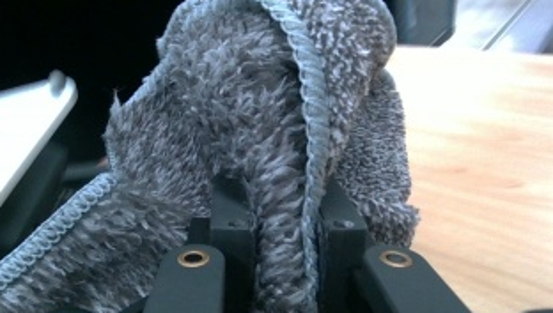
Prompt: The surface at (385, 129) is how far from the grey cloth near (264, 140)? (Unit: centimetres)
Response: 7.7

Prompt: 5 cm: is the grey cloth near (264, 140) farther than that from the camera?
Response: yes

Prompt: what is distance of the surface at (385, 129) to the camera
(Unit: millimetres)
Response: 152

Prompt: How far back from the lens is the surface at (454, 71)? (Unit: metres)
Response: 0.503

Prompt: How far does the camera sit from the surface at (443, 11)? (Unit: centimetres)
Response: 182.6

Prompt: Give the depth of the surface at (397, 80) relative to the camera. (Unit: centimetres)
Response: 51.4

